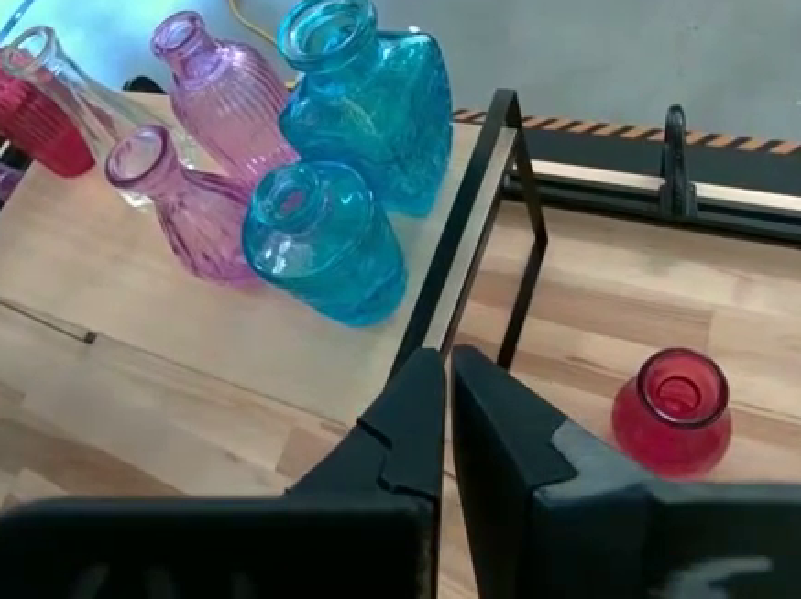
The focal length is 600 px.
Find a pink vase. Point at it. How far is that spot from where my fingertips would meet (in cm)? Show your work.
Where the fingertips would meet: pixel (446, 371), depth: about 10.9 cm
Pink vase: pixel (226, 85), depth: about 31.3 cm
Ahead = object depth - fingertip depth = 31.3 - 10.9 = 20.4 cm
Right of the fingertips: about -9.6 cm
Down from the fingertips: about -11.6 cm
Straight-line distance = sqrt(ahead^2 + right^2 + down^2) = sqrt(20.4^2 + (-9.6)^2 + (-11.6)^2) = 25.4 cm
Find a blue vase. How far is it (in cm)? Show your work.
Position in the image: (369, 105)
Edges: (330, 158), (406, 31)
Span in the image = sqrt((406 - 330)^2 + (158 - 31)^2) = 148 px
Physical span: about 6.9 cm
Distance = focal length * physical span / span in the image = 600 * 6.9 / 148 = 28.0 cm
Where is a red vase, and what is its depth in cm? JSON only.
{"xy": [2, 101], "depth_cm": 41.0}
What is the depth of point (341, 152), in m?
0.279
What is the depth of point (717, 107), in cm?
142.4
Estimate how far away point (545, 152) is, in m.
1.496
